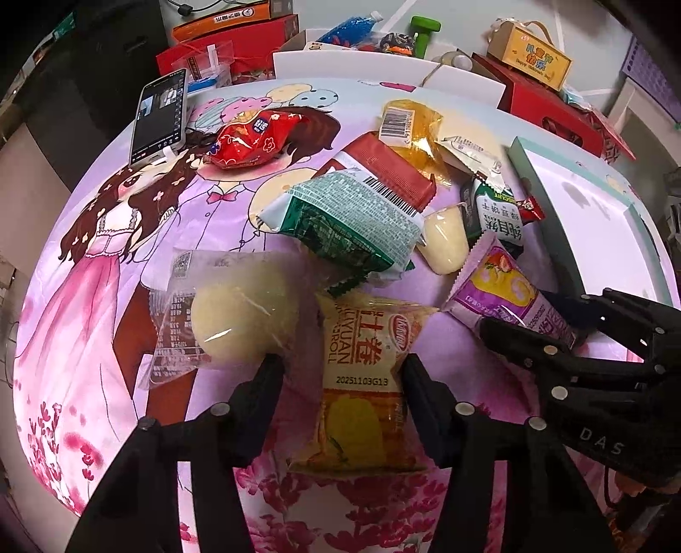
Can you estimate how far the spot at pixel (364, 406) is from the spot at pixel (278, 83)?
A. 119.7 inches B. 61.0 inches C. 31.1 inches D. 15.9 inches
D.
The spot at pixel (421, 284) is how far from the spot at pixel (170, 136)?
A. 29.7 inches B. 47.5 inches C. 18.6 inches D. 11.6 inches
D.
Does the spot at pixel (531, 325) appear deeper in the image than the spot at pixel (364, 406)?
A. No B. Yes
B.
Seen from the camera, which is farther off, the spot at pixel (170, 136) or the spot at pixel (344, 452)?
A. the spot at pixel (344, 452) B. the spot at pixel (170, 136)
B.
